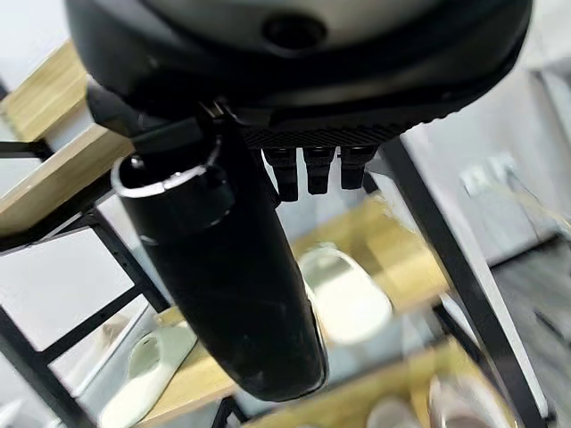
### Is point (437, 52) less than 2.9 in from the camera? (yes/no)
yes

### Which of these is closer to the viewer: point (401, 20) or point (298, 309)?
point (401, 20)

### depth of point (239, 351)
(Unit: inches)
3 in

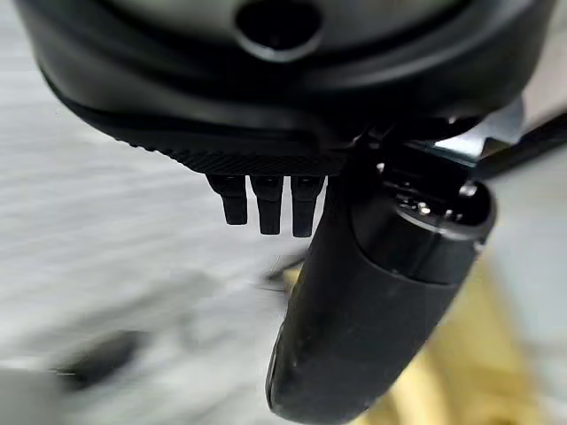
### Is point (327, 282) less than 1 in from the camera? (yes/no)
no

### Which of these is closer to the viewer: point (324, 256) or point (195, 76)?
point (195, 76)

### depth of point (185, 158)
(Unit: inches)
3 in

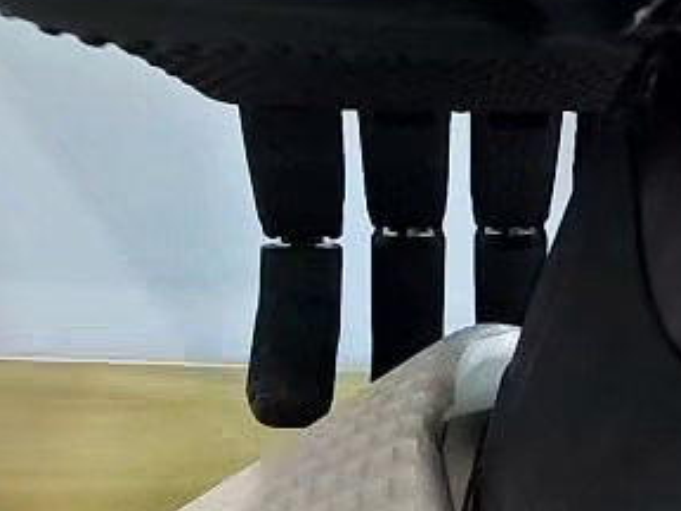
### Is point (611, 178) less than 4 in from the camera? (yes/no)
yes

### Which of these is closer to the viewer: point (332, 237) or point (424, 495)?
point (424, 495)

### depth of point (620, 247)
(Unit: inches)
2 in

